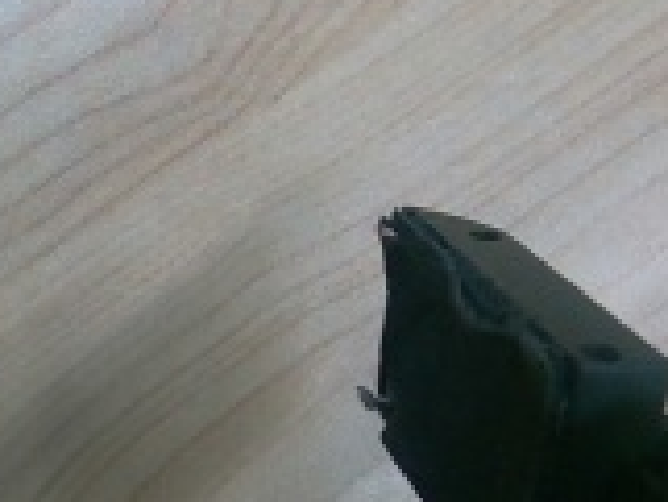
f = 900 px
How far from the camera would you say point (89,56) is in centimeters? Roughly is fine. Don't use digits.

twelve centimetres

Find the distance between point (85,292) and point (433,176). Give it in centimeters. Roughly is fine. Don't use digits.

five centimetres

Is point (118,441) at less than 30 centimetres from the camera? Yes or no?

yes

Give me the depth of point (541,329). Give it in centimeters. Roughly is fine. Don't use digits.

eight centimetres

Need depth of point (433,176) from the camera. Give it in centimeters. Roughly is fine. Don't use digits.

fourteen centimetres

